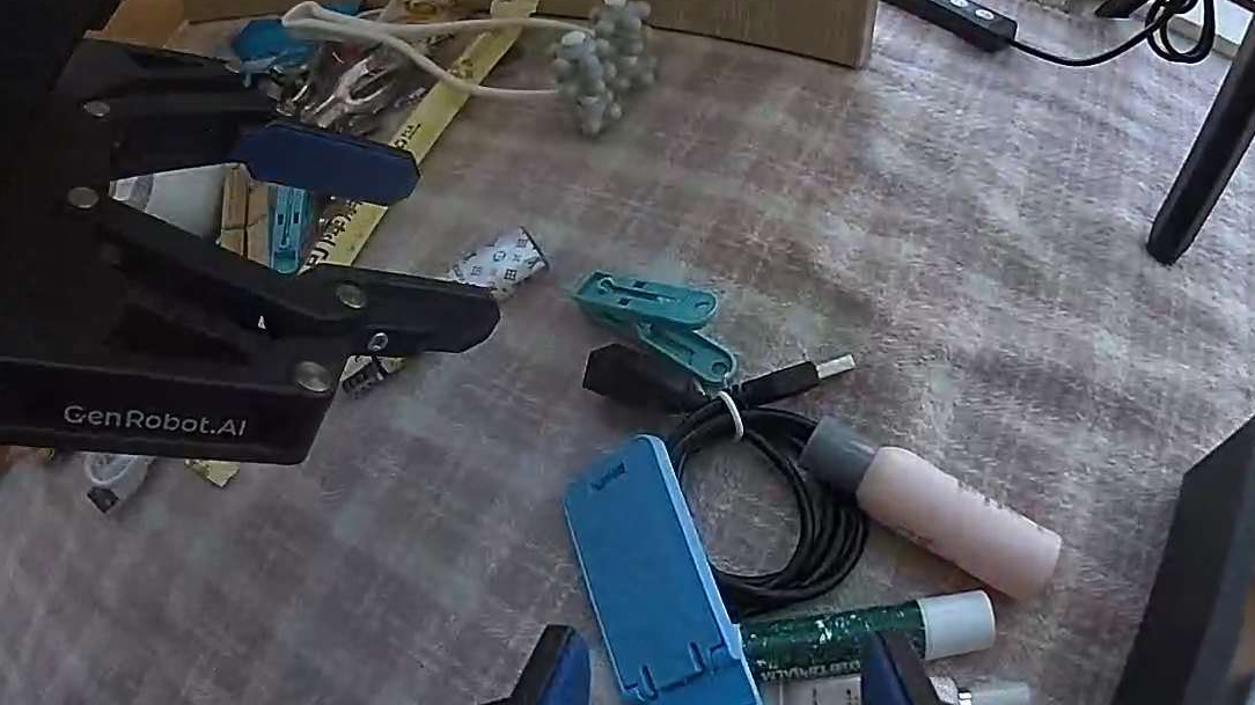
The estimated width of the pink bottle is 0.7 inches.
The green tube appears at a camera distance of 6.4 inches.
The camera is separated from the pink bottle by 6.8 inches.
